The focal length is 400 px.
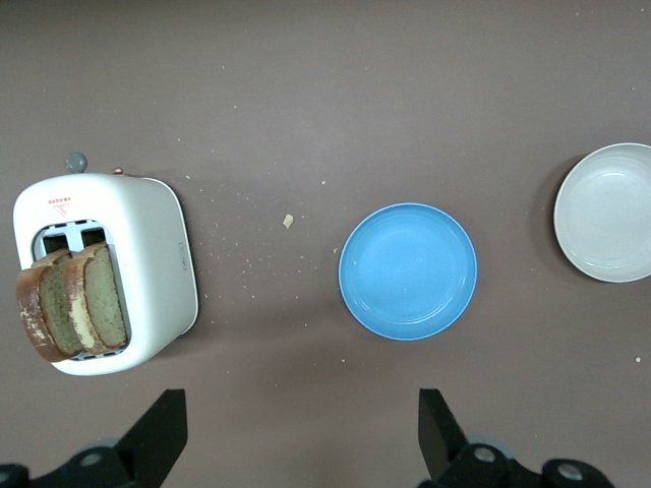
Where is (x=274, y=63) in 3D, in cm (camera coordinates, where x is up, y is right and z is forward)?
(26.1, -7.7, 55.3)

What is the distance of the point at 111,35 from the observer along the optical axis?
0.546 metres

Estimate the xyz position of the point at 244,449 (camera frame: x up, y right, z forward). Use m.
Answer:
(-0.314, -0.131, 0.610)

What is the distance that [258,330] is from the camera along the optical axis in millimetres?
591

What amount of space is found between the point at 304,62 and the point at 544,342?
54.7cm

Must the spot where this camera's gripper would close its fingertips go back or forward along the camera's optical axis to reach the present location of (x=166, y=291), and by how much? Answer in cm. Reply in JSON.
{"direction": "forward", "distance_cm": 30.7}

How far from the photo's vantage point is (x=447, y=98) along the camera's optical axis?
561 millimetres

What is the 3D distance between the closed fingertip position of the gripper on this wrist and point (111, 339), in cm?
31.7

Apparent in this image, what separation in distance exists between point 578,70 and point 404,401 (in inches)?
21.56

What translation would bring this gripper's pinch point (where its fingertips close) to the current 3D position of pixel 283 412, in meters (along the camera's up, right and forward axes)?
(-0.190, -0.060, 0.440)

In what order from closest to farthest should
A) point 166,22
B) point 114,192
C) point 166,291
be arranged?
point 114,192, point 166,291, point 166,22

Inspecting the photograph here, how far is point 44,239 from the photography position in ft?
1.386

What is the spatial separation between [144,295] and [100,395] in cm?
28.6

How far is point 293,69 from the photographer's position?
55.5 centimetres

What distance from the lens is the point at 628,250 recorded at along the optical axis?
0.574 m

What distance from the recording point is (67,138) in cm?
56.0

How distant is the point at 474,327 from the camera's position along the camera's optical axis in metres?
0.595

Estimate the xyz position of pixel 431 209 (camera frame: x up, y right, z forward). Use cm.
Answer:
(5.4, 14.5, 55.6)

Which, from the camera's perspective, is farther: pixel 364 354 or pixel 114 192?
pixel 364 354

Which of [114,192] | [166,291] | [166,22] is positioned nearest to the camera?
[114,192]

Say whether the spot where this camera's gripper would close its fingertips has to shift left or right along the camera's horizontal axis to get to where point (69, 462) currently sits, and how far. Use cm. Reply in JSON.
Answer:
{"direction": "left", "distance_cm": 5.9}

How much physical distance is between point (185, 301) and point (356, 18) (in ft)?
1.498

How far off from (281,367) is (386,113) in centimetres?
40.6

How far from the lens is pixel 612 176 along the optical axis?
1.854ft

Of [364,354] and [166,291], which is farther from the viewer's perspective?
[364,354]

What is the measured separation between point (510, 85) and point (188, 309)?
55.3 centimetres
